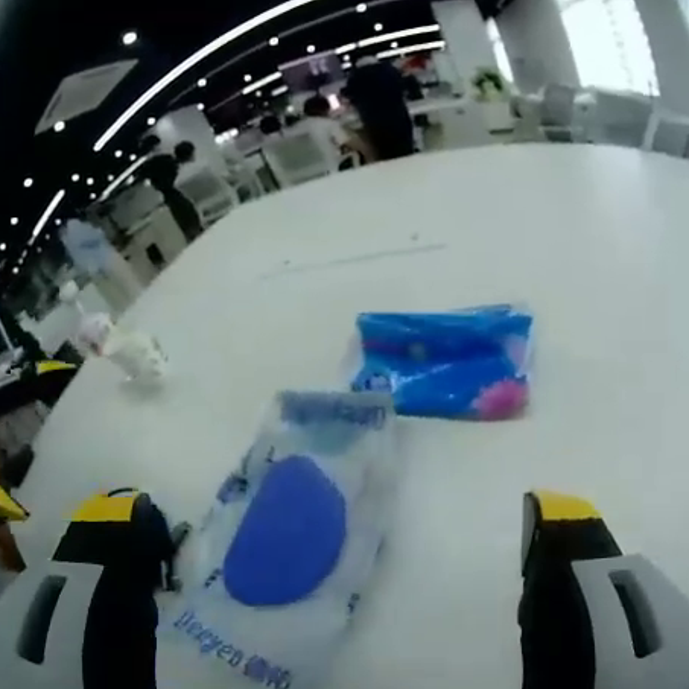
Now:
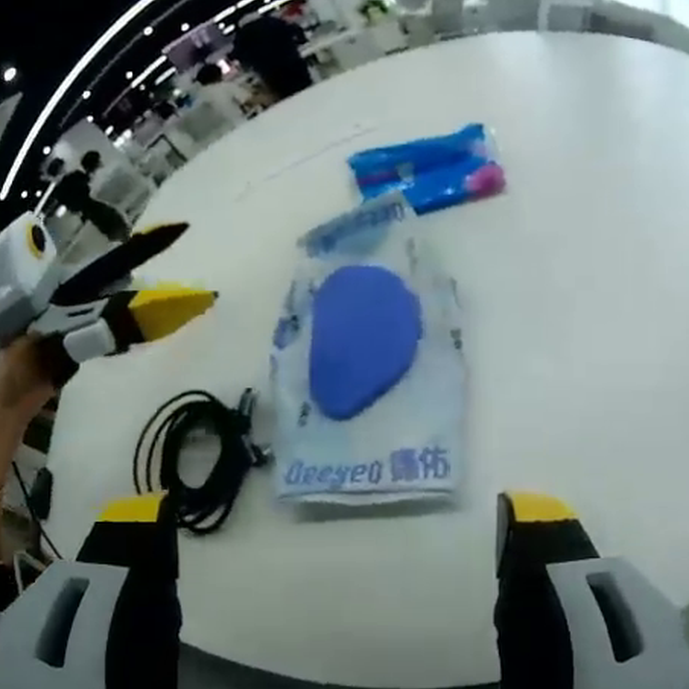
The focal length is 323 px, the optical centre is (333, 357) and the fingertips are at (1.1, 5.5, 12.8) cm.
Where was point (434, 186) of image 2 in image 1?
[439, 388]
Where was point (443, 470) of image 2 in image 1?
[284, 686]
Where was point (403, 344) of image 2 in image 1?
[309, 574]
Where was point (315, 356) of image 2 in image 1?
[241, 534]
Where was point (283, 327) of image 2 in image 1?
[231, 485]
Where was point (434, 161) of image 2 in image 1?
[454, 349]
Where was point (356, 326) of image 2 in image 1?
[281, 531]
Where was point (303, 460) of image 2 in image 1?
[195, 613]
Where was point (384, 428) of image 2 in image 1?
[261, 630]
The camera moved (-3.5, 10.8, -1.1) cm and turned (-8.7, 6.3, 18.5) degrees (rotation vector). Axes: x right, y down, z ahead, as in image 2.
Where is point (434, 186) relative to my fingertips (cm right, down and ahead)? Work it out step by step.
Match in image 1: (439, 388)
Lens distortion: too large to triangulate
Depth by eye ≈ 23.4 cm
Right of the camera ≈ 8.4 cm
Down from the camera ≈ -14.4 cm
Offset = (right, down, depth) − fingertips = (8.4, -14.4, 23.4) − (1.1, 5.5, 12.8) = (7.3, -19.9, 10.6) cm
If I closed now, would that point be between the fingertips? no
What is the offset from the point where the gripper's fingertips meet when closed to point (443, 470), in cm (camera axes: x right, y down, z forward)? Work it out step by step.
Match in image 1: (284, 686)
Lens distortion: too large to triangulate
Depth by eye ≈ 13.5 cm
Right of the camera ≈ 5.0 cm
Down from the camera ≈ 5.2 cm
Offset = (right, down, depth) − fingertips = (5.0, 5.2, 13.5) − (1.1, 5.5, 12.8) = (3.9, -0.3, 0.7) cm
If I closed now, would that point be between the fingertips? maybe
